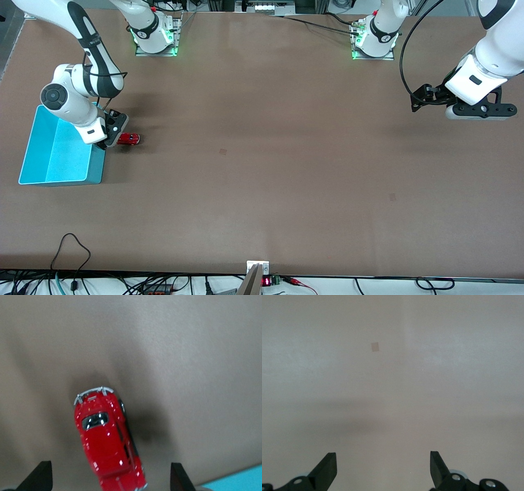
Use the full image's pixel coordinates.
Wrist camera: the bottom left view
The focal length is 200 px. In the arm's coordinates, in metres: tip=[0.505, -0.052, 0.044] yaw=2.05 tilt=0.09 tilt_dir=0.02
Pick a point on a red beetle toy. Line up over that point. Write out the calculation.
Red beetle toy: pixel (108, 441)
Spot straight below the gripper: (113, 466)
Offset right in the image: about -0.005 m
Offset up in the image: about 0.022 m
Image right, in the arm's axes = (cos(yaw), sin(yaw)) = (cos(2.05), sin(2.05)) = (-0.461, 0.887)
Image up, in the arm's axes = (-sin(yaw), cos(yaw)) = (-0.887, -0.461)
Move = offset right * image right + offset up * image up = -0.005 * (-0.461, 0.887) + 0.022 * (-0.887, -0.461) = (-0.017, -0.015) m
New position = tip + move = (0.505, -0.052) + (-0.017, -0.015) = (0.488, -0.067) m
Length of the move = sqrt((-0.017)^2 + (-0.015)^2) = 0.023 m
Already lined up (within 0.02 m)? 0.023 >= 0.02, so no
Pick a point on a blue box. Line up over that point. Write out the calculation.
Blue box: pixel (250, 487)
Spot straight below the gripper: (113, 466)
Offset right in the image: about 0.138 m
Offset up in the image: about -0.047 m
Image right, in the arm's axes = (cos(yaw), sin(yaw)) = (cos(2.05), sin(2.05)) = (-0.461, 0.887)
Image up, in the arm's axes = (-sin(yaw), cos(yaw)) = (-0.887, -0.461)
Move = offset right * image right + offset up * image up = 0.138 * (-0.461, 0.887) + (-0.047) * (-0.887, -0.461) = (-0.022, 0.144) m
New position = tip + move = (0.505, -0.052) + (-0.022, 0.144) = (0.483, 0.092) m
Length of the move = sqrt((-0.022)^2 + 0.144^2) = 0.146 m
Already lined up (within 0.02 m)? 0.146 >= 0.02, so no
